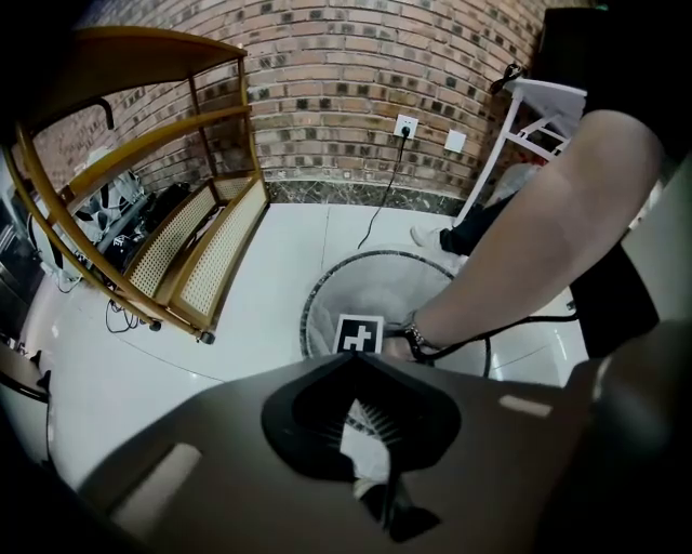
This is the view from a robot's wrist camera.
- Could you estimate how far the point at x=356, y=165 is from the camera, in cm? Answer in JSON.
- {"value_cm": 64.2}
- As seen in the photo, which lies farther from the camera: the point at x=208, y=278 or the point at x=283, y=221? Answer in JSON.
- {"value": "point at x=283, y=221"}
- how far away is the point at x=208, y=278 from the point at x=356, y=165
Measure in cm. Answer in JSON.
- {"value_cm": 69.7}
- Judging from the image, how far is the point at x=223, y=252 from the point at x=262, y=291, in cm? Answer in JSON.
- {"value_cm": 16.4}
- Let me know the depth of the point at x=223, y=252. Measure in cm. Answer in JSON.
- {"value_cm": 40.3}
